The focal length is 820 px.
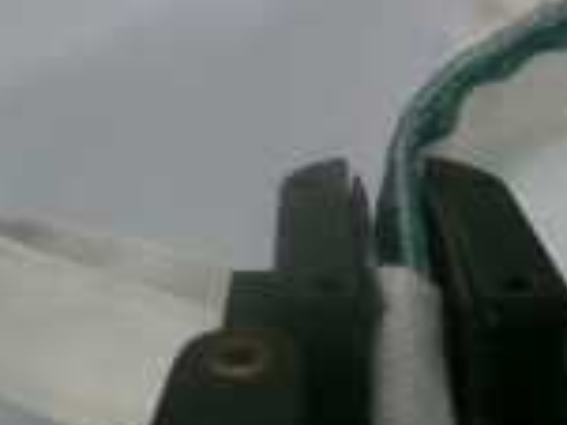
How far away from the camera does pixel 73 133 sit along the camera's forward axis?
0.216 metres

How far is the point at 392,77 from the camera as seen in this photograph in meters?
0.234

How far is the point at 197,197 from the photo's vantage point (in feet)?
0.703

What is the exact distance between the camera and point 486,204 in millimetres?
94

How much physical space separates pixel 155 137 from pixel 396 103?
68 millimetres

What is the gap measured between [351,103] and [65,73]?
3.10 inches

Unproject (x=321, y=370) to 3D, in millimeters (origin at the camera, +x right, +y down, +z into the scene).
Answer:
(4, 15, 80)

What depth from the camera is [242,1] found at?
23.6cm

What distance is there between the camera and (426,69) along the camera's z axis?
23.6 cm

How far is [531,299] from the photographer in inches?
2.99

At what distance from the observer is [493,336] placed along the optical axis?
76 mm

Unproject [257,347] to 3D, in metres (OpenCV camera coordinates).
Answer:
(-0.002, 0.012, 0.074)

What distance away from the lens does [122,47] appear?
226 millimetres

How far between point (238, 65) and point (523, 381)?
0.546ft

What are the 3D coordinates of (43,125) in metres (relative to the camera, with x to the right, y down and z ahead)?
(-0.063, -0.023, 0.215)
